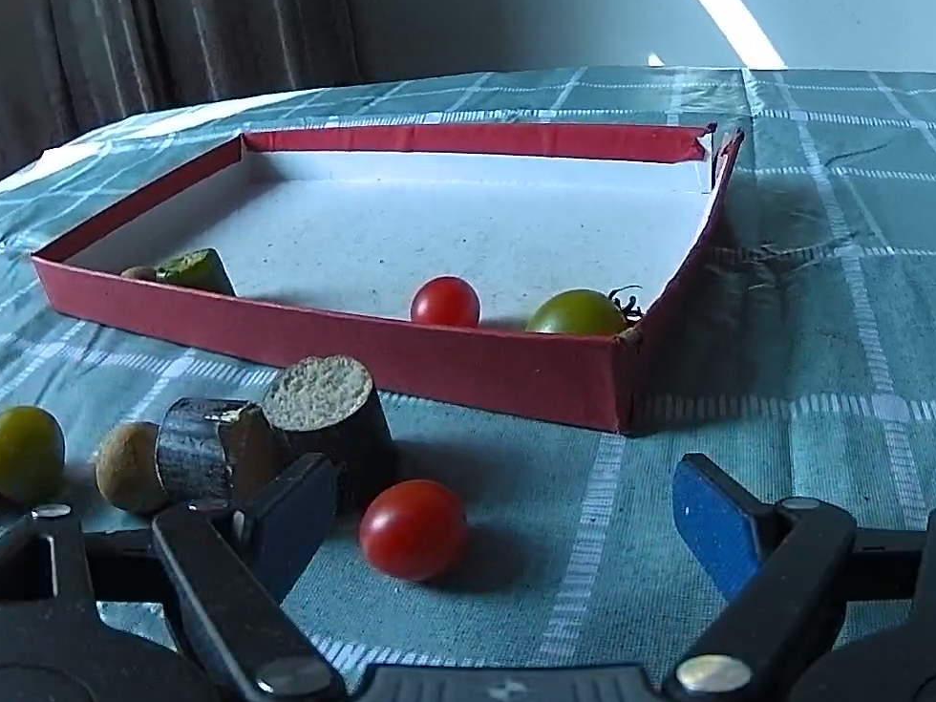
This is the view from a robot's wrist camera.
**How wide does the red tomato @ (414, 527) measure in centimeters?**
Maybe 2.7 cm.

**Looking at this photo, what's the depth of the red tomato @ (414, 527) in centimeters?**
About 16.5 cm.

